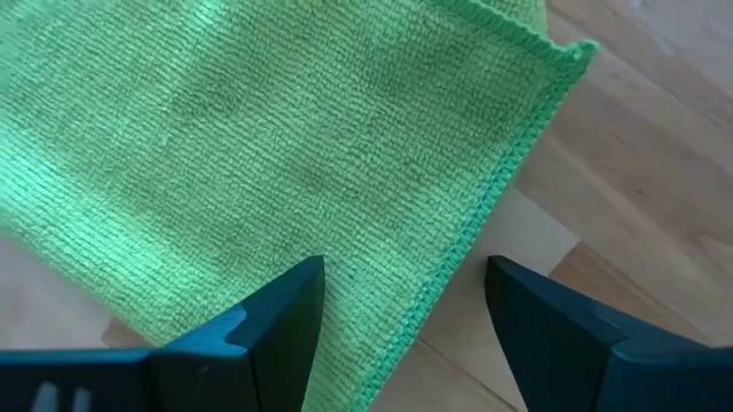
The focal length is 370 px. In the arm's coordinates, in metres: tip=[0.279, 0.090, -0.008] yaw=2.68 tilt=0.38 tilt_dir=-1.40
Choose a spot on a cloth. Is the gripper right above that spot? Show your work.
Cloth: pixel (241, 136)
Going straight down, the gripper lands at: (404, 270)
Gap right in the picture ≈ -0.051 m
Gap up in the picture ≈ 0.039 m
Picture right, in the arm's axes = (cos(yaw), sin(yaw)) = (cos(2.68), sin(2.68)) = (-0.895, 0.445)
Picture up, in the arm's axes = (-sin(yaw), cos(yaw)) = (-0.445, -0.895)
Move = gap right × picture right + gap up × picture up = -0.051 × (-0.895, 0.445) + 0.039 × (-0.445, -0.895) = (0.028, -0.058) m
Target = tip + move = (0.279, 0.090) + (0.028, -0.058) = (0.307, 0.032) m
Length of the move = √(0.028² + (-0.058)²) = 0.064 m
Lined up (within 0.02 m)? 0.064 ≥ 0.02, so no
